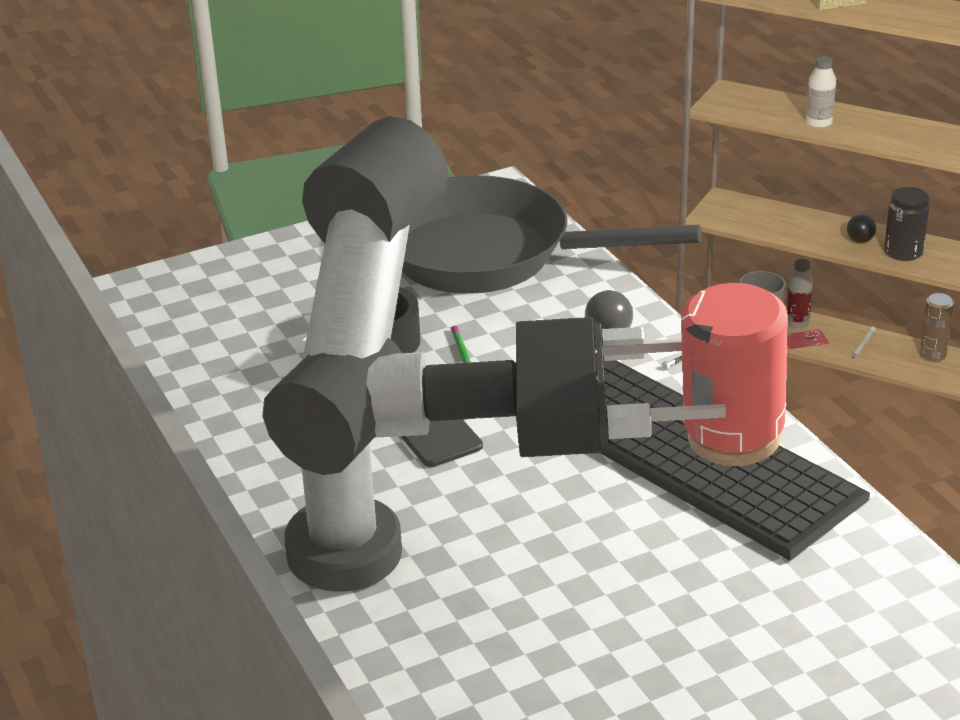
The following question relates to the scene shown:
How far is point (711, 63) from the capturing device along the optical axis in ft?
15.59

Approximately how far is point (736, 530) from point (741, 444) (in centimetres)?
37.6

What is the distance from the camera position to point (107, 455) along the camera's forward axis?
5.999ft

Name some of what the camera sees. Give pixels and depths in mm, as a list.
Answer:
- ball (610,310): 2031 mm
- jar (735,371): 1372 mm

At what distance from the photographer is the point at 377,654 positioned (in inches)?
64.88

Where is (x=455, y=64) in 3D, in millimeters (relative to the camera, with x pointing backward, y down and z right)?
(-4795, -794, -66)

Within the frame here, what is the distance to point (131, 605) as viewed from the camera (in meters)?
1.97

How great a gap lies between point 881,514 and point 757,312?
0.49m

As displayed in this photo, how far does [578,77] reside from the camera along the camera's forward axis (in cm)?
470.6

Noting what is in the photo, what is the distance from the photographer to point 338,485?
167.3 centimetres

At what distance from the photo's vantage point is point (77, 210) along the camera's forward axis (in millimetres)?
4194

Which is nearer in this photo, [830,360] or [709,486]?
[709,486]

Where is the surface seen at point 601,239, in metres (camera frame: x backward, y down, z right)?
(-2.163, -0.146, 0.147)

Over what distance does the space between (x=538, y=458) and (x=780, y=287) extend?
6.092 ft

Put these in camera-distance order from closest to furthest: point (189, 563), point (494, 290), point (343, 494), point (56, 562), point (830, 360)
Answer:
1. point (189, 563)
2. point (343, 494)
3. point (494, 290)
4. point (56, 562)
5. point (830, 360)

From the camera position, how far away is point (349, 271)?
1442 mm

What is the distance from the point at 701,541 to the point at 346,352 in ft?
1.67
